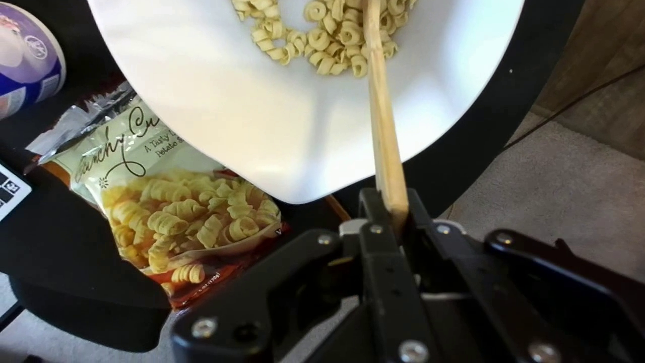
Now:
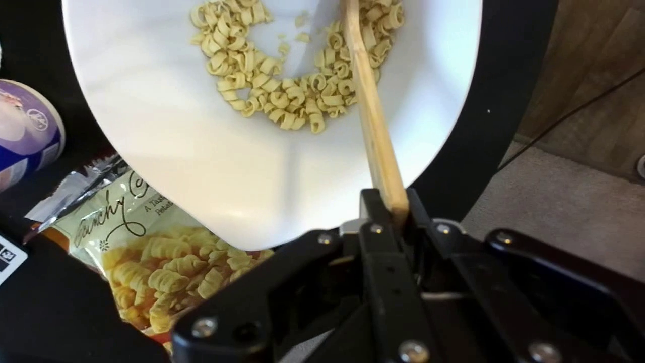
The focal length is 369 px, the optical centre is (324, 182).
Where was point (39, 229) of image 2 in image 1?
[39, 162]
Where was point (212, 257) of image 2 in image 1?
[212, 204]
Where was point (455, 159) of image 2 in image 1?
[469, 120]
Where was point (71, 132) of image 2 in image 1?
[71, 64]
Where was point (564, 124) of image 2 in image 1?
[589, 99]
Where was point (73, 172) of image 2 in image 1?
[74, 106]
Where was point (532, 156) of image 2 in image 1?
[551, 131]
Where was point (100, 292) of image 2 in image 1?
[99, 228]
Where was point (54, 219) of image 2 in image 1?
[54, 152]
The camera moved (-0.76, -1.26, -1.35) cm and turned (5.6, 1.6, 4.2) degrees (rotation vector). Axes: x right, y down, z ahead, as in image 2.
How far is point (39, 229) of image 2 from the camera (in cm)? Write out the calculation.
In image 1: (39, 162)
Lens distortion: small
Without the rotation = (39, 162) rotated by (-5.6, -1.6, -4.2) degrees = (22, 220)
Disparity in x = 22 - 39 = -17 px
Pixels from centre = 22 - 324 = -302 px
Depth = (focal length * move right - pixels from centre * move ahead) / disparity = (369 * (-0.76) - (-302) * (-1.35)) / (-17) = (-280.44 - 407.7) / (-17) = -688.14 / (-17) = 40.5 cm
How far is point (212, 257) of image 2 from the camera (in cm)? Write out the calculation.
In image 1: (212, 204)
Lens distortion: small
Without the rotation = (212, 204) rotated by (-5.6, -1.6, -4.2) degrees = (203, 250)
Disparity in x = 203 - 212 = -9 px, too small to triangulate
Depth by eye ≈ 46.2 cm
